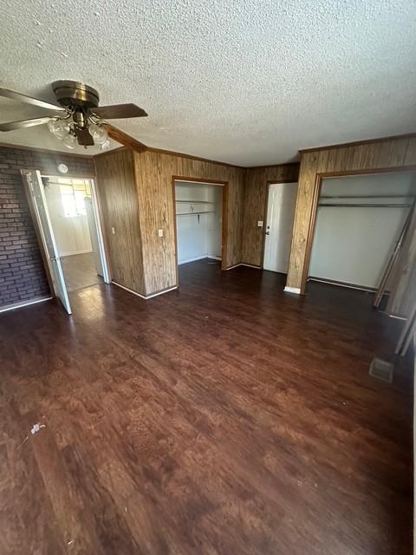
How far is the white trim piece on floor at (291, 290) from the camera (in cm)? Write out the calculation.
Edges: (284, 288), (300, 292)
True size ≈ 32.6 cm
Apparent size = √((300 − 284)² + (292 − 288)²) = 16 px
Focal length ≈ 220 px
Distance = focal length × true size ÷ apparent size = 220 × 32.6 ÷ 16 = 448.2 cm
